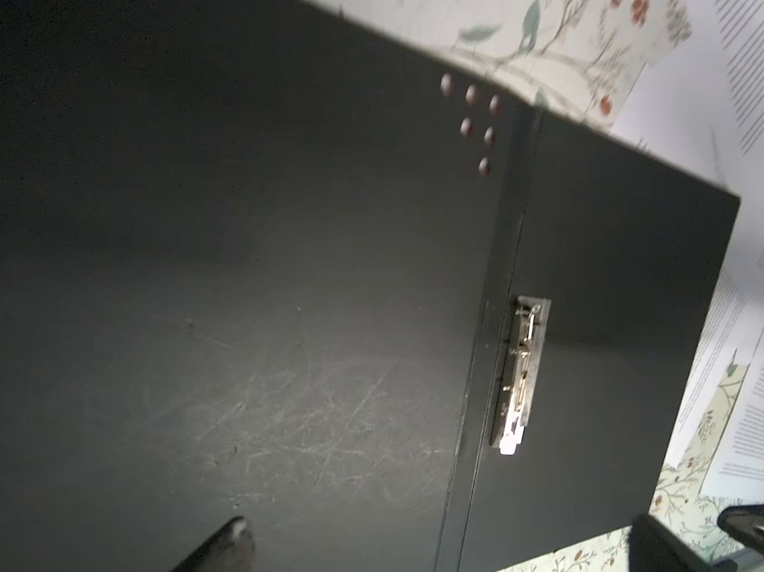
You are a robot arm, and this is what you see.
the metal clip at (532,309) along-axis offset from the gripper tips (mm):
168
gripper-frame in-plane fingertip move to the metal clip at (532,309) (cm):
right by 6.4, down by 2.0
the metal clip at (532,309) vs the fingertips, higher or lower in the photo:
higher
